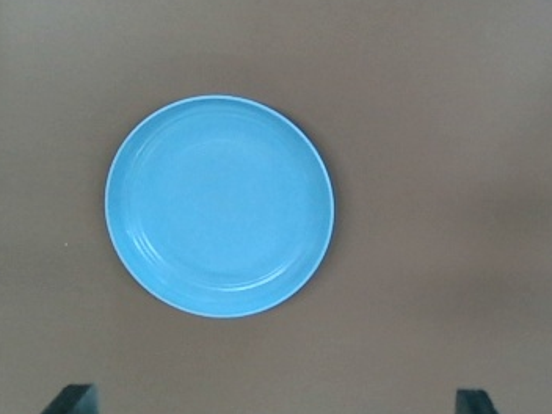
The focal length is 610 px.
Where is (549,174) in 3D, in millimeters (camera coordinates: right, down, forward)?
(244, -28, 522)

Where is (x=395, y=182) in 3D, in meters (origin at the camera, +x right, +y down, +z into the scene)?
(0.107, -0.022, 0.535)

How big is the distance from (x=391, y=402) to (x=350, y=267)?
143 mm

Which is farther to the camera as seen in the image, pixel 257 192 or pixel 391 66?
pixel 257 192

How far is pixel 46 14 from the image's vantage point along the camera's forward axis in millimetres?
526

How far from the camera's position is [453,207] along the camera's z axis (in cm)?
53.6

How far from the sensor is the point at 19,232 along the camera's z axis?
0.576 meters

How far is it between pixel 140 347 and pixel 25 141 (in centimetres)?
21.7

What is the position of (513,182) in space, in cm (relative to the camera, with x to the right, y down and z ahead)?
(21.2, -2.2, 52.6)

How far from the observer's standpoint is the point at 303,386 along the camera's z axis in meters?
0.591

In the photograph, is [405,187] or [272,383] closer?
[405,187]

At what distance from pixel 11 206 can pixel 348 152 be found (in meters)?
0.310

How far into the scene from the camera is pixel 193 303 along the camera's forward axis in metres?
0.566

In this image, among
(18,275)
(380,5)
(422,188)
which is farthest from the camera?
(18,275)

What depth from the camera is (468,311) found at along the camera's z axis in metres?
0.559

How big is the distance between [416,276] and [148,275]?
245 mm

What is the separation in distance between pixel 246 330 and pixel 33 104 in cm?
28.0

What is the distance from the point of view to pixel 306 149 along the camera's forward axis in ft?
1.716

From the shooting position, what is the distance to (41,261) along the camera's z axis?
582 millimetres

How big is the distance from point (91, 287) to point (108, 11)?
0.251m

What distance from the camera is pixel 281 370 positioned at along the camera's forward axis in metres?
0.589

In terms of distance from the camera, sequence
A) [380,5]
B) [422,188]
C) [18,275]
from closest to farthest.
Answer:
1. [380,5]
2. [422,188]
3. [18,275]

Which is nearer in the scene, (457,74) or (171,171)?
(457,74)
